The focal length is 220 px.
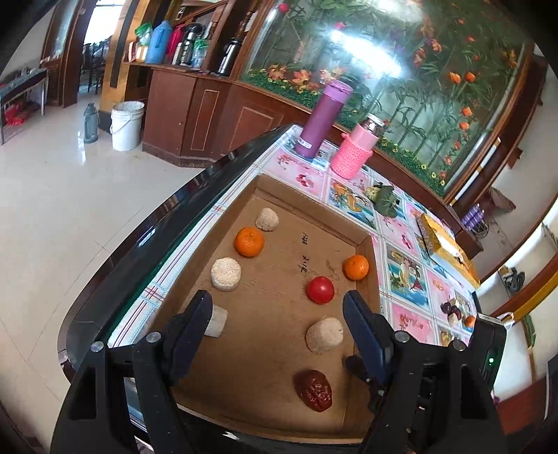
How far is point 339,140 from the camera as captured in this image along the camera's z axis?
1245 millimetres

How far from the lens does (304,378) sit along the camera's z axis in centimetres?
15.7

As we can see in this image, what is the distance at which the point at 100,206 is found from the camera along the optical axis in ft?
3.155

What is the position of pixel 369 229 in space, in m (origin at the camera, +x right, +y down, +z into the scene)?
(0.185, -0.010, 0.408)

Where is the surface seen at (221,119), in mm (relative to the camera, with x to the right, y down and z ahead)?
(-399, -818, 1328)

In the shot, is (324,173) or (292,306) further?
(324,173)

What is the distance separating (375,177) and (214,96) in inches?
46.40

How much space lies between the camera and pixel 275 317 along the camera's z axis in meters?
0.206

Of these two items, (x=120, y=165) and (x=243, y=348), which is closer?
(x=243, y=348)

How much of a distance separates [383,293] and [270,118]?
1.299 m

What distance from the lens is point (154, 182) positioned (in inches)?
49.65

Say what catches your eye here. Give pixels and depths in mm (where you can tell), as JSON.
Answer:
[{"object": "red tomato", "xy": [320, 289], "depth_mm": 223}, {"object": "dried red date", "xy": [313, 390], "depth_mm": 145}, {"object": "pink knit-sleeved bottle", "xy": [356, 150], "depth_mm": 478}, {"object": "yellow packet", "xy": [446, 248]}, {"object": "shallow cardboard tray", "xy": [279, 196], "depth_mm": 325}, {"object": "purple flask", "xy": [322, 119], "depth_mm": 459}]

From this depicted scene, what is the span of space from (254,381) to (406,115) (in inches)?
62.58

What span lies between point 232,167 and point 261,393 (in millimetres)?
339

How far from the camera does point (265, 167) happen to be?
0.404 meters

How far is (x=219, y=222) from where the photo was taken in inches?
8.59

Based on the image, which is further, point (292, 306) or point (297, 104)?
point (297, 104)

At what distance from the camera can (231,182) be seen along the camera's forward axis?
1.087 feet
